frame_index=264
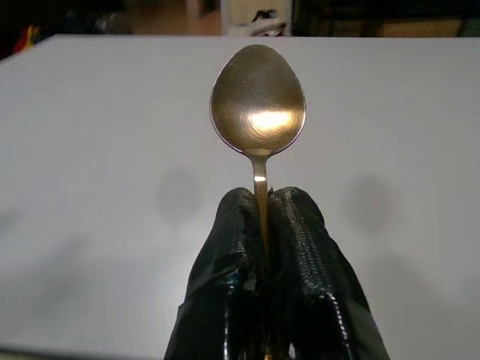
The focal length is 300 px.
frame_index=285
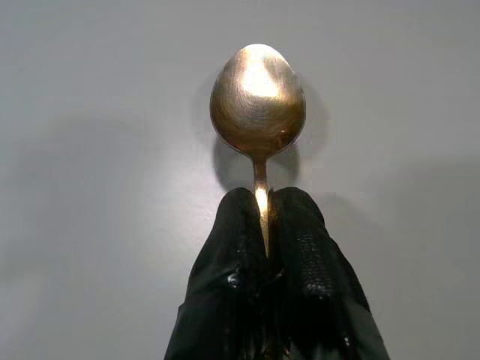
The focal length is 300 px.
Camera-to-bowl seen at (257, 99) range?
0.112 m.
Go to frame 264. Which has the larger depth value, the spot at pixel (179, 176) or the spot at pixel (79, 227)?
The spot at pixel (179, 176).
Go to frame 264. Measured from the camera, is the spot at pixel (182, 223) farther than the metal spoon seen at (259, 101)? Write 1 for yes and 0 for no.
1
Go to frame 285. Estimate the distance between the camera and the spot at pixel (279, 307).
0.064 m.
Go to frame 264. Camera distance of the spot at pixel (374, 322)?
0.061 m.
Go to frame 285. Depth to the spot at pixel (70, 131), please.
0.137 m.
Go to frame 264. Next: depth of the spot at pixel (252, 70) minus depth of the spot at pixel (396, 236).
-0.088 m.
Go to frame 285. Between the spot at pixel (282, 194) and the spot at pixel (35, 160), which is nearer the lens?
The spot at pixel (282, 194).
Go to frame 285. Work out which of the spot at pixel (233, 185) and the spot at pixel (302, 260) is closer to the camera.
The spot at pixel (302, 260).
